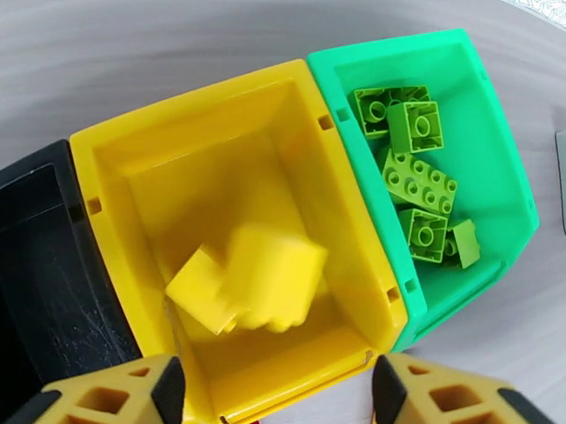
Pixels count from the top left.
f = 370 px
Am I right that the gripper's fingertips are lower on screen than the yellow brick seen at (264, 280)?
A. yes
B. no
A
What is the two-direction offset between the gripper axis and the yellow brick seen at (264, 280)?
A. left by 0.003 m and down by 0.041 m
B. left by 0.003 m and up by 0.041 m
A
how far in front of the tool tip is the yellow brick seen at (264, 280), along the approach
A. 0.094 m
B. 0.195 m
A
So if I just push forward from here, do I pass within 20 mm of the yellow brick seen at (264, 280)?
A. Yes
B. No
B
